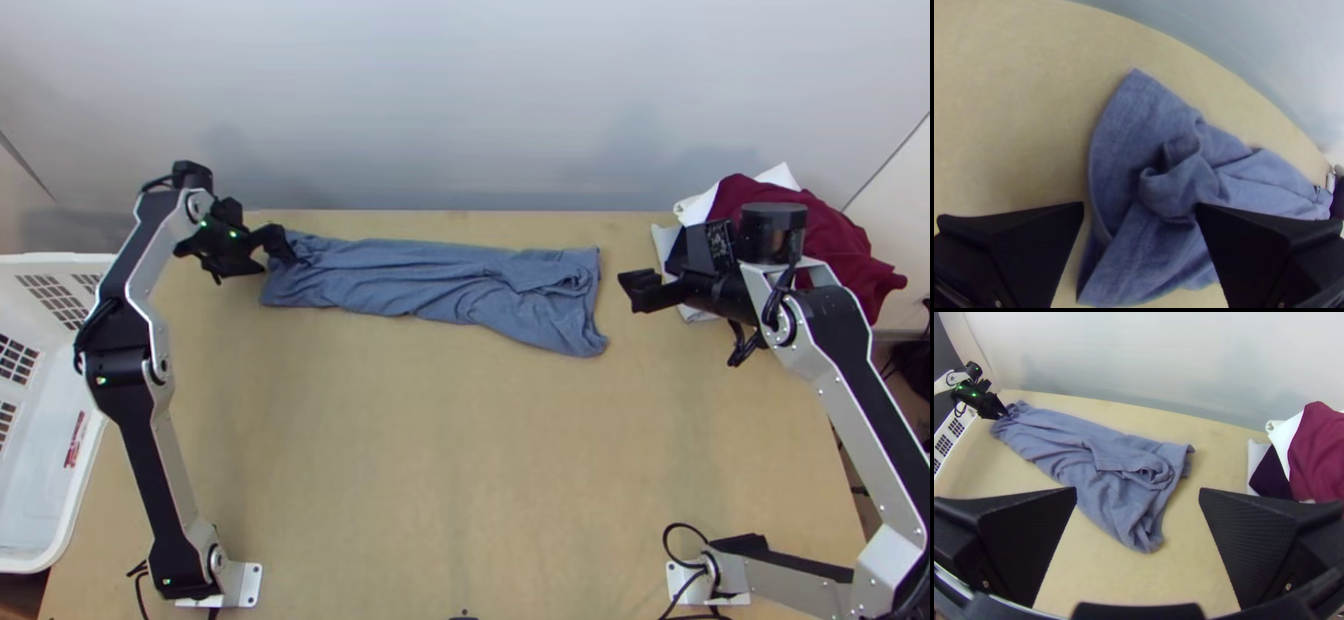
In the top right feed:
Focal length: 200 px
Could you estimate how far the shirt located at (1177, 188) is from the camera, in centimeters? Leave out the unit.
11.3
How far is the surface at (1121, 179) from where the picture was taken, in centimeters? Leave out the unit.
12.0
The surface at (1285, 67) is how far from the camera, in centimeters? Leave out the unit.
29.3
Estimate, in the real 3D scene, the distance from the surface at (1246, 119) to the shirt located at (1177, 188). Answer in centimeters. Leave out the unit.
15.3
